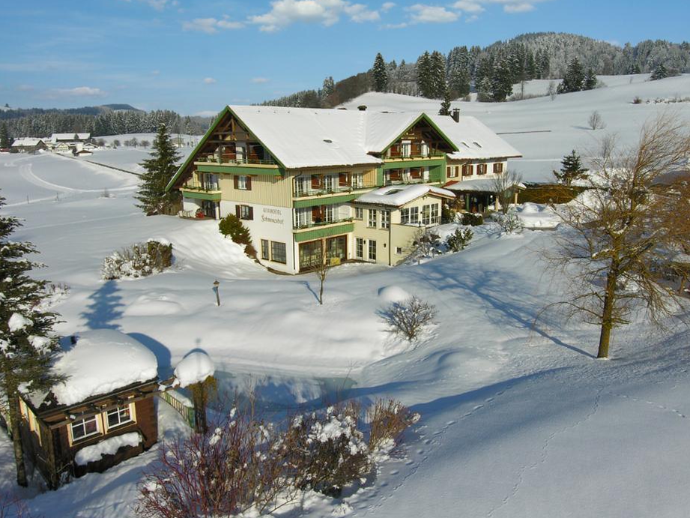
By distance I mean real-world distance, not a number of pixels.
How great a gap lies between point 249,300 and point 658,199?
57.1ft

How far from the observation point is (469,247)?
32.2m

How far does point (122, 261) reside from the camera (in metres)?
27.9

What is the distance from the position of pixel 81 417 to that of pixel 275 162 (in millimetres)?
22257

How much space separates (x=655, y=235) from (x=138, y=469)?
16.0 m

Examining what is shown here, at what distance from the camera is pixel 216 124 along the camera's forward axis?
3587cm

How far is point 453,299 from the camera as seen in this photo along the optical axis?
24.3 metres

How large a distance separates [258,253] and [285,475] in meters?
25.8

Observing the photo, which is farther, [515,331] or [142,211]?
[142,211]

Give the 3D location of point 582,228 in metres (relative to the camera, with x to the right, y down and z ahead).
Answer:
(7.61, -0.99, 16.63)

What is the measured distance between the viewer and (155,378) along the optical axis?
15.4 metres

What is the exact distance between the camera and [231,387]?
19288mm

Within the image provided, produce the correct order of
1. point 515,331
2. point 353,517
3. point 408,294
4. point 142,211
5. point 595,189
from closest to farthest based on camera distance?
point 353,517 < point 595,189 < point 515,331 < point 408,294 < point 142,211

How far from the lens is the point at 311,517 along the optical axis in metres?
10.1

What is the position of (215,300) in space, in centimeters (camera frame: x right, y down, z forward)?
(-627, 203, 2512)

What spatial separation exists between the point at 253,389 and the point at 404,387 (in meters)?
5.60

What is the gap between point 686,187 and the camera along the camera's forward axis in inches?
608

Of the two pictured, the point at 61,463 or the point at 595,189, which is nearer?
the point at 61,463

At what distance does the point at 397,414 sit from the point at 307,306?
12010 millimetres

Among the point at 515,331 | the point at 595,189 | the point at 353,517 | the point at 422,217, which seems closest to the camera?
the point at 353,517

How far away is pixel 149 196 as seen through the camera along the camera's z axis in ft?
146

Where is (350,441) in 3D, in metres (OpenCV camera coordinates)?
(0.13, 3.95, 11.28)

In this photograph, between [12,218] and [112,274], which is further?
[112,274]
